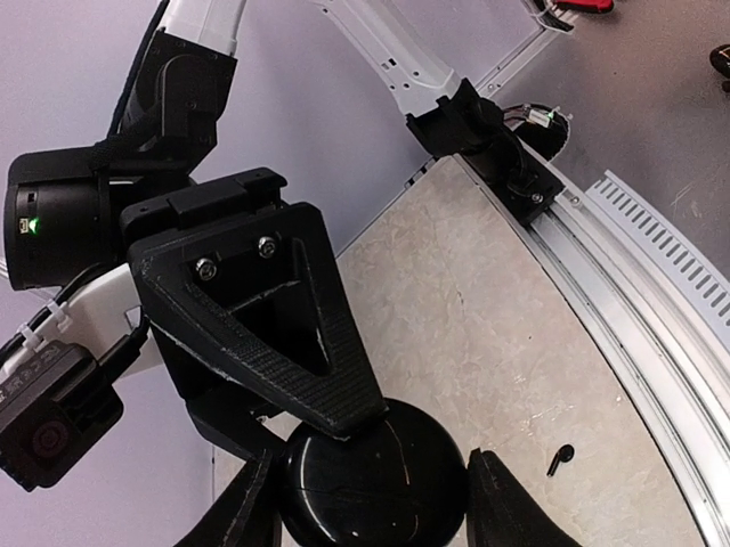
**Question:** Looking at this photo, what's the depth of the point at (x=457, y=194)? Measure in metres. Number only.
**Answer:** 0.549

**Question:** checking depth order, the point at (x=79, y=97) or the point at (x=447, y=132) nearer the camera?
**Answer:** point at (x=447, y=132)

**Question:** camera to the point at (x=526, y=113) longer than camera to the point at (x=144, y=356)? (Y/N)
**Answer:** Y

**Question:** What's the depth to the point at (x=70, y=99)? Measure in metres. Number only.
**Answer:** 0.487

